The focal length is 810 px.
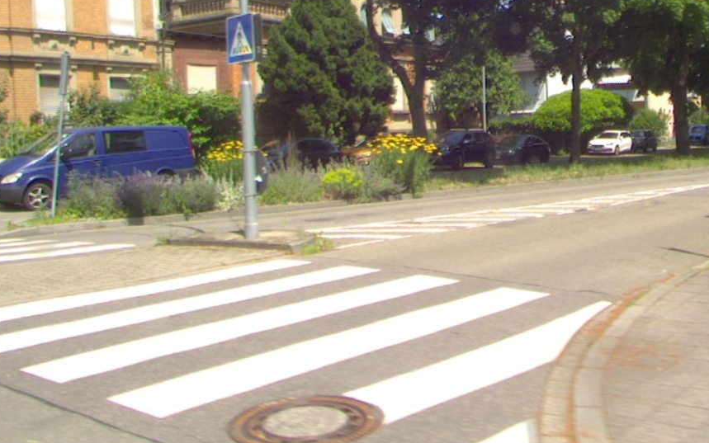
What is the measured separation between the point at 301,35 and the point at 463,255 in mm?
22491

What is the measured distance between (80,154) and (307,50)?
11215 mm

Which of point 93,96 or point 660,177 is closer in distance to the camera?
point 660,177

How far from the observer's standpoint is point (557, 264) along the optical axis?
8.90 metres

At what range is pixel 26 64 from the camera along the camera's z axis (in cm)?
2578

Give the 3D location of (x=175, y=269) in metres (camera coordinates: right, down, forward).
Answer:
(-1.92, 0.48, 9.22)

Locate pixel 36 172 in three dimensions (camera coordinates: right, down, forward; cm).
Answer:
(-736, -118, 1998)

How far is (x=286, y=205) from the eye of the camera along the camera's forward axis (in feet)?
56.6

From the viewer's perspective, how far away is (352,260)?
9.35 metres

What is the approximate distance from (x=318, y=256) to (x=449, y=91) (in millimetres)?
33446

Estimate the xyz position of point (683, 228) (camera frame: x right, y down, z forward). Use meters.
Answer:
(4.84, 0.13, 11.53)

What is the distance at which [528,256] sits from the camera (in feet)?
31.0

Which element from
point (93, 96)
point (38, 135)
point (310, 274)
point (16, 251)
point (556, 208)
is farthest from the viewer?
point (93, 96)

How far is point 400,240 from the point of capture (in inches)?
428

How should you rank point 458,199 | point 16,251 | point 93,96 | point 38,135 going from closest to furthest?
point 16,251 < point 458,199 < point 38,135 < point 93,96

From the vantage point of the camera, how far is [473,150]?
34.2 m

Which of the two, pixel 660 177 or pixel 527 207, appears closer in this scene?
pixel 527 207

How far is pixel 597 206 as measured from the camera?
1533 cm

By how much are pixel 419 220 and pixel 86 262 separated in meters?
5.58

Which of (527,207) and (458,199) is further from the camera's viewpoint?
(458,199)

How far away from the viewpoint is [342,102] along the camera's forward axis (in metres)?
31.0

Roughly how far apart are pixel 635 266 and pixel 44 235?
32.2 feet

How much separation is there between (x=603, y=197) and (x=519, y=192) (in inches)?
104
